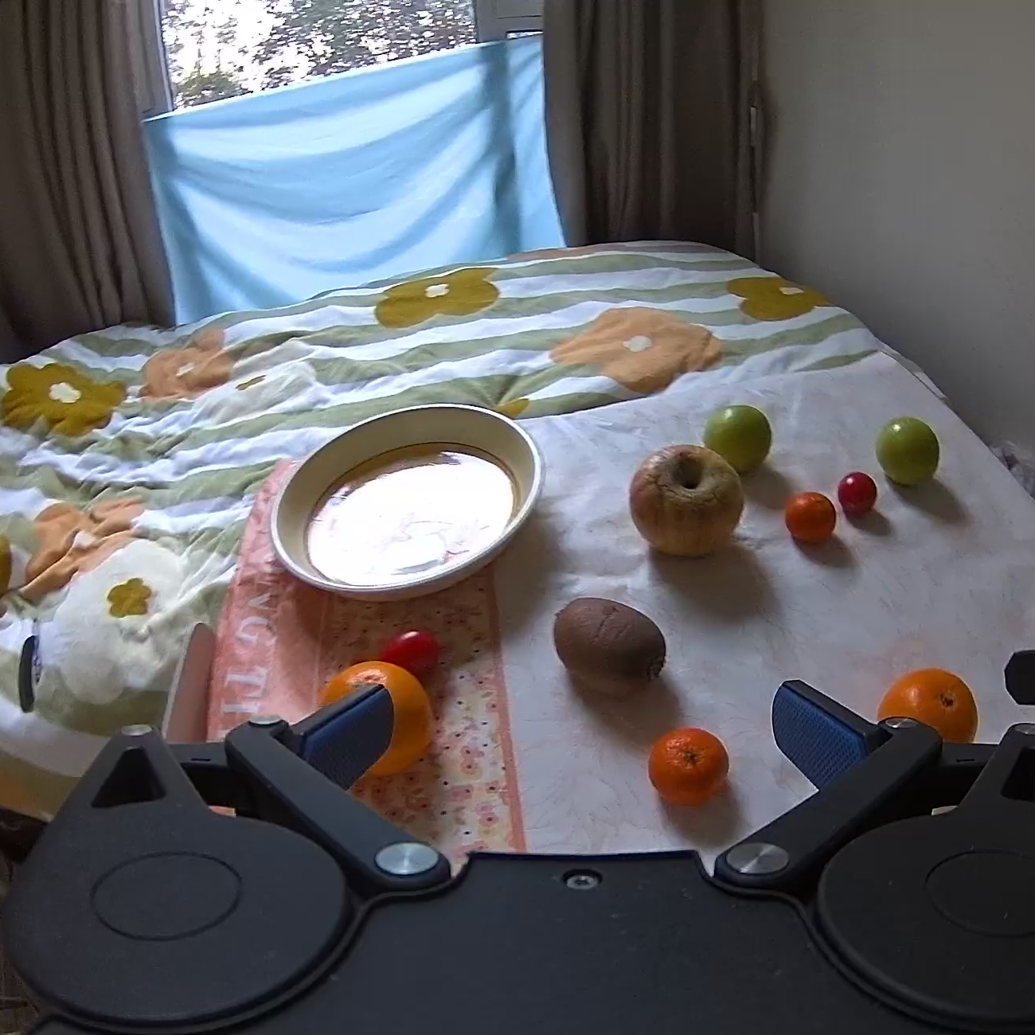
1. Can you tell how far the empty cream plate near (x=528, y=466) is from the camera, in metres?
about 0.418 m
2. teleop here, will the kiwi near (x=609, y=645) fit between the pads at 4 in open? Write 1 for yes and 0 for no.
1
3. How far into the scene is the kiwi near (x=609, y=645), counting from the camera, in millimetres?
about 302 mm
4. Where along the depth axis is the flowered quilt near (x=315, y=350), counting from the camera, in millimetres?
about 994 mm
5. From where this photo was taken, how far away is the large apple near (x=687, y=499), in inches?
about 13.7 in
